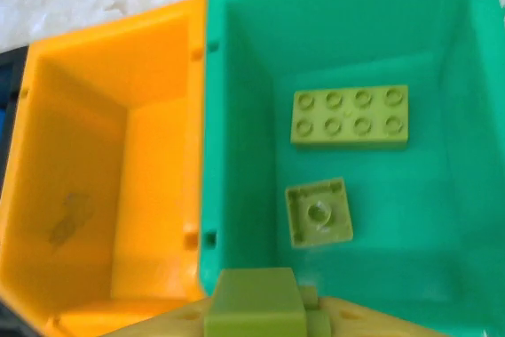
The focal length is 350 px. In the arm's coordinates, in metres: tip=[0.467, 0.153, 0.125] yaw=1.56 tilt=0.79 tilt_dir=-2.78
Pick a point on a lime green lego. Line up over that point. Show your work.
Lime green lego: at (255, 330)
Going straight down, the gripper lands at: (270, 314)
Gap right in the picture ≈ 0.007 m (measured in the arm's xy plane; from this camera angle, the point appears left of the landing spot)
Gap up in the picture ≈ 0.000 m
Picture right, in the arm's axes = (cos(yaw), sin(yaw)) = (cos(1.56), sin(1.56)) = (0.011, 1.000)
Picture up, in the arm's axes = (-sin(yaw), cos(yaw)) = (-1.000, 0.011)
Move = gap right * picture right + gap up * picture up = 0.007 * (0.011, 1.000) + 0.000 * (-1.000, 0.011) = (0.000, 0.007) m
Goal = tip + move = (0.467, 0.153) + (0.000, 0.007) = (0.467, 0.160) m
Distance to move = sqrt(0.000^2 + 0.007^2) = 0.007 m
Lined up before the move (within 0.02 m)? 0.007 < 0.02, so yes
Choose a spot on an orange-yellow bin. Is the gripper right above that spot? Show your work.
Orange-yellow bin: at (161, 170)
Going straight down, the gripper lands at: (270, 314)
Gap right in the picture ≈ -0.118 m
Gap up in the picture ≈ 0.085 m
Picture right, in the arm's axes = (cos(yaw), sin(yaw)) = (cos(1.56), sin(1.56)) = (0.011, 1.000)
Picture up, in the arm's axes = (-sin(yaw), cos(yaw)) = (-1.000, 0.011)
Move = gap right * picture right + gap up * picture up = -0.118 * (0.011, 1.000) + 0.085 * (-1.000, 0.011) = (-0.086, -0.117) m
Goal = tip + move = (0.467, 0.153) + (-0.086, -0.117) = (0.381, 0.036) m
Distance to move = sqrt((-0.086)^2 + (-0.117)^2) = 0.145 m
Lined up (within 0.02 m)? 0.145 >= 0.02, so no
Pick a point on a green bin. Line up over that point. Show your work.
Green bin: at (481, 188)
Going straight down, the gripper lands at: (270, 314)
Gap right in the picture ≈ 0.069 m
Gap up in the picture ≈ 0.045 m
Picture right, in the arm's axes = (cos(yaw), sin(yaw)) = (cos(1.56), sin(1.56)) = (0.011, 1.000)
Picture up, in the arm's axes = (-sin(yaw), cos(yaw)) = (-1.000, 0.011)
Move = gap right * picture right + gap up * picture up = 0.069 * (0.011, 1.000) + 0.045 * (-1.000, 0.011) = (-0.044, 0.069) m
Goal = tip + move = (0.467, 0.153) + (-0.044, 0.069) = (0.423, 0.222) m
Distance to move = sqrt((-0.044)^2 + 0.069^2) = 0.082 m
Lined up before the move (within 0.02 m)? 0.082 >= 0.02, so no
